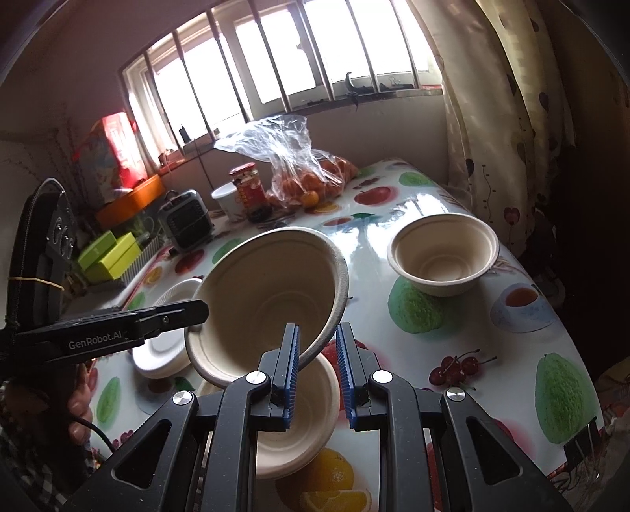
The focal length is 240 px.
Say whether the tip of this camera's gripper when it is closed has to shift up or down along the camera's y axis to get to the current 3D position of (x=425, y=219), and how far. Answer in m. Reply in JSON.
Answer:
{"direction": "up", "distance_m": 0.099}

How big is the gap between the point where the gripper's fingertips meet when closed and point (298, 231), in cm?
8.9

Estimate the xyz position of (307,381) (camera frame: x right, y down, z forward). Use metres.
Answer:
(-0.006, 0.099, 0.195)

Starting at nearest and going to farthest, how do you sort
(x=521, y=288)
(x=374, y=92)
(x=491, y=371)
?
(x=491, y=371)
(x=521, y=288)
(x=374, y=92)

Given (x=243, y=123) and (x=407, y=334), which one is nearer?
(x=407, y=334)

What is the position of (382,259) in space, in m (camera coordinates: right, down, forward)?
(0.096, -0.011, 0.331)

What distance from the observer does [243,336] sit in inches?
7.56

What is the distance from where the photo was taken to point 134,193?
619mm

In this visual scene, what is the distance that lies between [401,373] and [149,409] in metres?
0.311

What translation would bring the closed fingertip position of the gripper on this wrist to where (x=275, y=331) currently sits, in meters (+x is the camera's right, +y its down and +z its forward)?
(-0.033, 0.016, 0.065)

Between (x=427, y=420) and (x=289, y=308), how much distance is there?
0.495ft

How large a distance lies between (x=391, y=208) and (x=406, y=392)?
41.2 centimetres

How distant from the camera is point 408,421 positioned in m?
0.055

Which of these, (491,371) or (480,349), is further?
(480,349)

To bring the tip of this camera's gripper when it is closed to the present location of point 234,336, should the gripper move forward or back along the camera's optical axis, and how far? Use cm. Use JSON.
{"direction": "forward", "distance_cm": 5.8}

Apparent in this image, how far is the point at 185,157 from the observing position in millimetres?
732

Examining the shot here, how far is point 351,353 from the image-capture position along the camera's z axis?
3.70 inches

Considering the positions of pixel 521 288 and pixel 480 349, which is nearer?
pixel 480 349

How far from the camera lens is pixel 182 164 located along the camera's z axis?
0.741m

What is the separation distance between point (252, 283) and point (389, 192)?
0.390 m

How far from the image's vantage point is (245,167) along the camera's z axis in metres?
0.492

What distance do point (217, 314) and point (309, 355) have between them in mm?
105

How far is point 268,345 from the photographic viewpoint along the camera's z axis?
18.8 cm

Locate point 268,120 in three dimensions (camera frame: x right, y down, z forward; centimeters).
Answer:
(-11.6, -37.1, 52.3)

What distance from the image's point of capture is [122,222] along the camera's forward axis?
657 millimetres

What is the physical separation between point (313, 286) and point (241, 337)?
74 mm

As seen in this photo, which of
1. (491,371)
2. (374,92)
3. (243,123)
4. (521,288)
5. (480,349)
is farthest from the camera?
(243,123)
